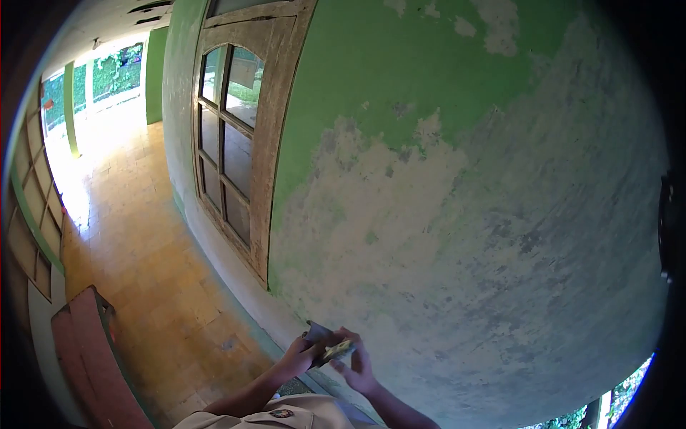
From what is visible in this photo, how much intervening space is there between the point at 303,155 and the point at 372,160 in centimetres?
17.5

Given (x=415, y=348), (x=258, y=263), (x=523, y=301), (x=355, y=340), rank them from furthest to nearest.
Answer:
1. (x=258, y=263)
2. (x=415, y=348)
3. (x=355, y=340)
4. (x=523, y=301)

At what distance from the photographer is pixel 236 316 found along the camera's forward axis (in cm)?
160.1

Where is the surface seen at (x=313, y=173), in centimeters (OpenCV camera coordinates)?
(-6.0, -11.4, 47.0)

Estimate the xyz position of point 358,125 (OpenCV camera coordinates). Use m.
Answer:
(0.030, -0.173, 0.351)

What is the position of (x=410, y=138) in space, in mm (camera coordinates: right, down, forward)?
(107, -132, 306)

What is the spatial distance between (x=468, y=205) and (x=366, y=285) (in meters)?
0.31

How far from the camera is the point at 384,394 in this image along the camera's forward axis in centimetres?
36.0

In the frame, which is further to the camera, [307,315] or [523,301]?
[307,315]

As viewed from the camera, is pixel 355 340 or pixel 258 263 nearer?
pixel 355 340

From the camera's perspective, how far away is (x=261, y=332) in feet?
5.11

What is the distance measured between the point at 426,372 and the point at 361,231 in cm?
48.5

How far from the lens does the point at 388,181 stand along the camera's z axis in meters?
0.36

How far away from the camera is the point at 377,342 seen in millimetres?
610

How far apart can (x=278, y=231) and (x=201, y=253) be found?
5.773ft

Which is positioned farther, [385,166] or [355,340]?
[355,340]

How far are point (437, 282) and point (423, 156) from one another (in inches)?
9.20

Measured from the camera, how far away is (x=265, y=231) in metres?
0.74

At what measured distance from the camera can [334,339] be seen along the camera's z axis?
1.364 ft

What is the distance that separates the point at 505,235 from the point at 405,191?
0.18 meters

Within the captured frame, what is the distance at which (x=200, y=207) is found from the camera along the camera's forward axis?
1.29m

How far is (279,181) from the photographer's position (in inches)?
22.21

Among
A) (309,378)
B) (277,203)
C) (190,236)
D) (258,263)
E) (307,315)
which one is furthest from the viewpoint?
(190,236)
